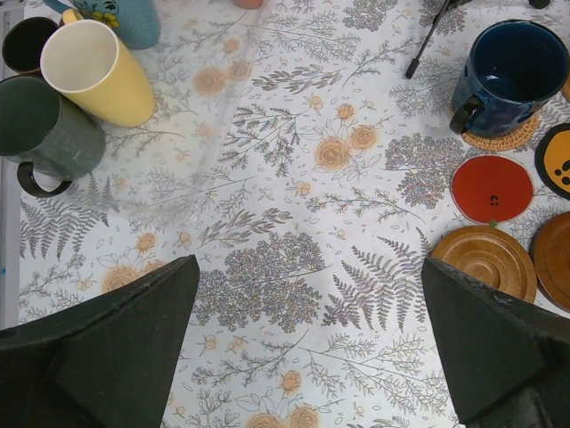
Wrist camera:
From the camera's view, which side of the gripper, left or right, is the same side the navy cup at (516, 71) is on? right
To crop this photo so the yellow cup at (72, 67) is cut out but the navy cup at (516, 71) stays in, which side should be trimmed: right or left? left
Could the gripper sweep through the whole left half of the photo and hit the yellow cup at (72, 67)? yes
